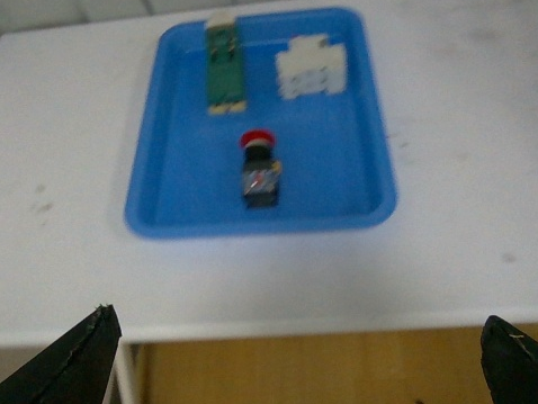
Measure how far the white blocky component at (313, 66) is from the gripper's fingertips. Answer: The white blocky component at (313, 66) is 45.0 cm away.
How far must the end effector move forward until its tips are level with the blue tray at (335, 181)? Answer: 33.9 cm.
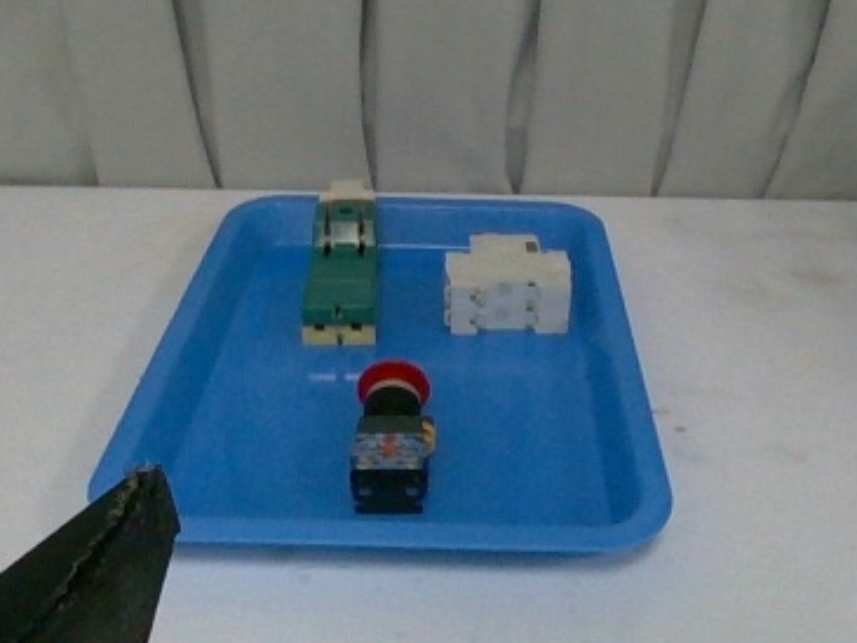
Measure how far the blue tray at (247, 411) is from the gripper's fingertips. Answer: The blue tray at (247, 411) is 44.2 cm away.
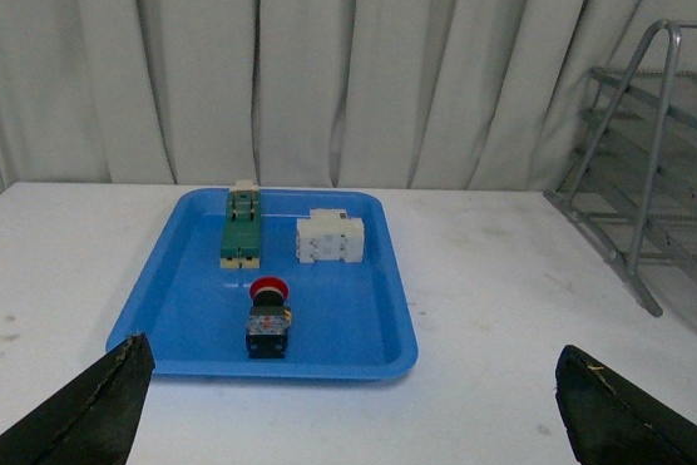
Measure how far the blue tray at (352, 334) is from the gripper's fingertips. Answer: The blue tray at (352, 334) is 39.1 cm away.
